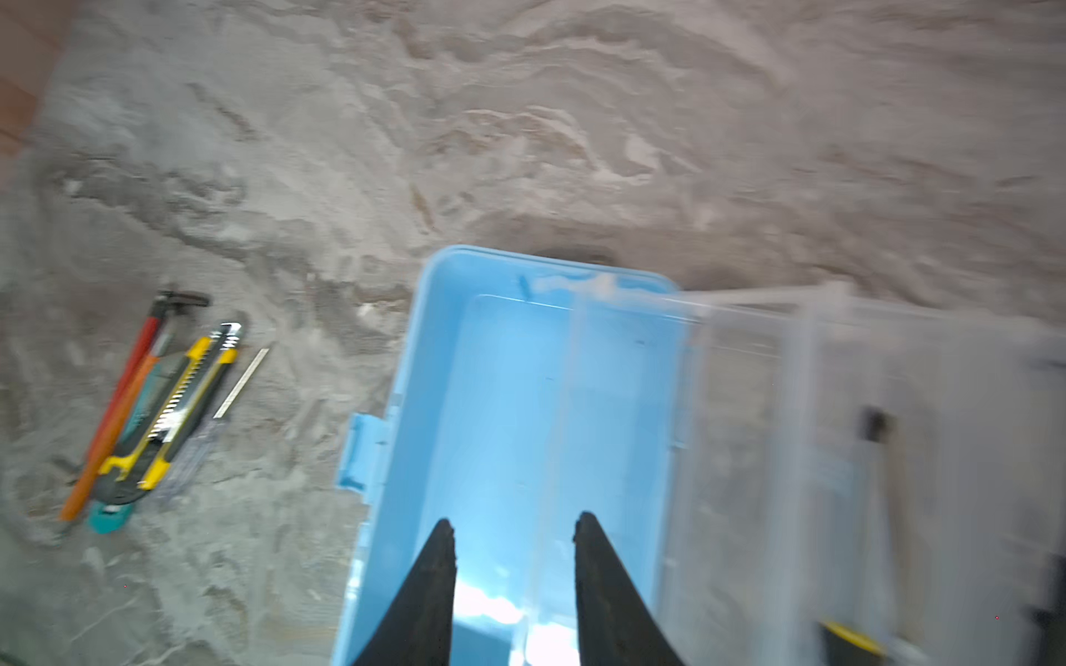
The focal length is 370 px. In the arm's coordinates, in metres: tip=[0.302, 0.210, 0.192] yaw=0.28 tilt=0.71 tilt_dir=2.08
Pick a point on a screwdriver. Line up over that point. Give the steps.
Screwdriver: pixel (197, 447)
Spot straight below the gripper: (552, 458)
Gap right in the picture ≈ -0.303 m
Gap up in the picture ≈ 0.005 m
Picture right, in the arm's axes = (cos(yaw), sin(yaw)) = (cos(0.28), sin(0.28)) = (0.961, 0.276)
Picture up, in the arm's axes = (-sin(yaw), cos(yaw)) = (-0.276, 0.961)
Move = gap right * picture right + gap up * picture up = -0.303 * (0.961, 0.276) + 0.005 * (-0.276, 0.961) = (-0.293, -0.079) m
Goal = tip + move = (0.302, 0.210) + (-0.293, -0.079) = (0.009, 0.131) m
Distance to move = sqrt((-0.293)^2 + (-0.079)^2) = 0.303 m
Lined up already (within 0.02 m)? 0.303 >= 0.02, so no
